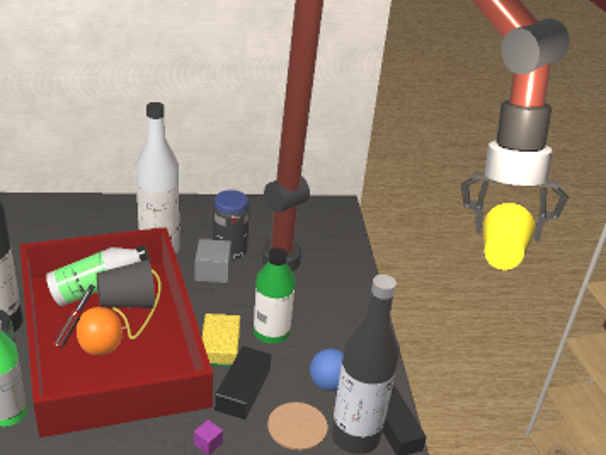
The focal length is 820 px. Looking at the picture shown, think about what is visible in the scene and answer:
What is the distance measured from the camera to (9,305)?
1.32m

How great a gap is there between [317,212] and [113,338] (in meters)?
0.58

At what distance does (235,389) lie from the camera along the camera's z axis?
1243 millimetres

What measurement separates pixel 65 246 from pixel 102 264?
11.4cm

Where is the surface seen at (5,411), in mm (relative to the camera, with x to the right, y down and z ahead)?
(-433, 268, 1177)

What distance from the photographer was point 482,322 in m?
2.84

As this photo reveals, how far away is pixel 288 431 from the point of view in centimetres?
122.8

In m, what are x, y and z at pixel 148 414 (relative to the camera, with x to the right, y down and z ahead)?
(-0.233, 0.283, 1.226)

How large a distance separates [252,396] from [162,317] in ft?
0.82

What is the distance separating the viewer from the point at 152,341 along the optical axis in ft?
4.46

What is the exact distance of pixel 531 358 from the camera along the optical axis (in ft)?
8.92

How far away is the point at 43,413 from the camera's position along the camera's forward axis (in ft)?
3.79

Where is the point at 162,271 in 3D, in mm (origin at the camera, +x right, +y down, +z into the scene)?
(-260, 82, 1511)

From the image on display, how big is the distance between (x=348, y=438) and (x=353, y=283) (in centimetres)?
39.6

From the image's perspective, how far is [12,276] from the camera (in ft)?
4.29

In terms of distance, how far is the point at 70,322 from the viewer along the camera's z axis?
4.212 ft
